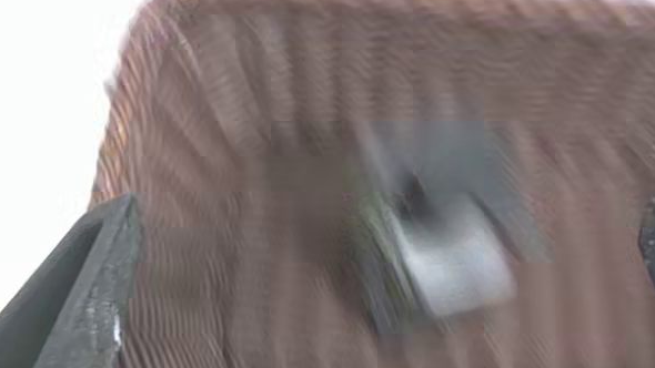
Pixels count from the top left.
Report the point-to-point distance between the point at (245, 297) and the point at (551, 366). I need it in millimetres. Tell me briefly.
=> The Euclidean distance from the point at (245, 297) to the point at (551, 366) measures 152 millimetres.
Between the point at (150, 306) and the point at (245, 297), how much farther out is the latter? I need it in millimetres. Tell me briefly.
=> In this image, the point at (245, 297) is behind the point at (150, 306) by roughly 48 millimetres.
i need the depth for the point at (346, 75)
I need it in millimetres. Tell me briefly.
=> From the viewpoint of this photo, the point at (346, 75) is 360 millimetres away.
